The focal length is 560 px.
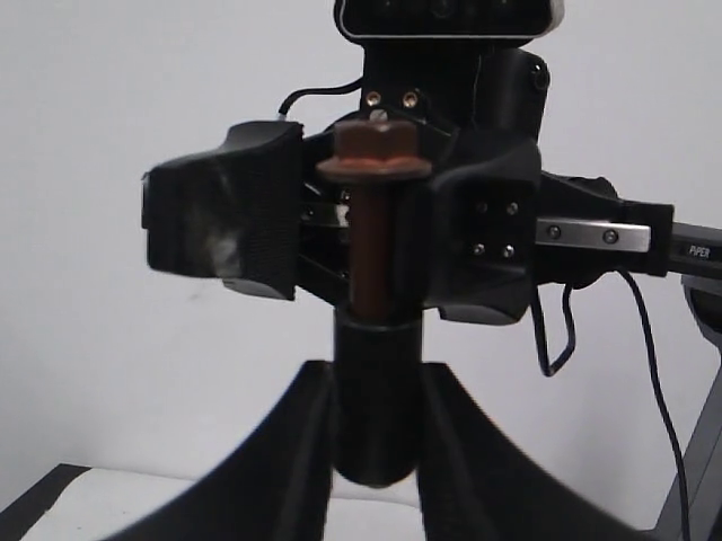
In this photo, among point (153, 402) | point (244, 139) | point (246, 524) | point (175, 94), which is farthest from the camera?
point (153, 402)

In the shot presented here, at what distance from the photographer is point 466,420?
89 millimetres

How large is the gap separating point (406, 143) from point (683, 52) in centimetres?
54.7

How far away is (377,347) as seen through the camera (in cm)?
9.8

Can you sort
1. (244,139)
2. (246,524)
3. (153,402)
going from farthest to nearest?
(153,402) > (244,139) > (246,524)

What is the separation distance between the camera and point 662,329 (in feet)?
1.96

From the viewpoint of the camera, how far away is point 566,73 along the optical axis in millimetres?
542

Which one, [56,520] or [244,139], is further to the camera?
[56,520]

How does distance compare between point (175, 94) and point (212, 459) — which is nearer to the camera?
point (175, 94)

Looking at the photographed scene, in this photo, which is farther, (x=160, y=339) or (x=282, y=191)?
(x=160, y=339)

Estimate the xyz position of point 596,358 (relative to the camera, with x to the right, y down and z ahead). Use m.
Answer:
(0.257, 0.124, 0.616)

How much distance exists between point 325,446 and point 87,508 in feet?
2.36

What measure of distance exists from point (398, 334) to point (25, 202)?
672mm

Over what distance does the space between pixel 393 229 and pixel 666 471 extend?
2.272 feet

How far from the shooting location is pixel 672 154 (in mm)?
553

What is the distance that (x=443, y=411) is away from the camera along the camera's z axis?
3.63 inches

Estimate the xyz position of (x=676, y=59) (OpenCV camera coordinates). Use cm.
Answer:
(29.6, -17.7, 53.1)

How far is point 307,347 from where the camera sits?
65.3cm

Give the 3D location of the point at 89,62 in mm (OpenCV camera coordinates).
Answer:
(-285, -192, 588)

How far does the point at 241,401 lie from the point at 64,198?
0.31m

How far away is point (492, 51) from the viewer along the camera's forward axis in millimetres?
180

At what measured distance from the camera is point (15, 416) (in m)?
0.72

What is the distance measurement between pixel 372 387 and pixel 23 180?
66.6 centimetres
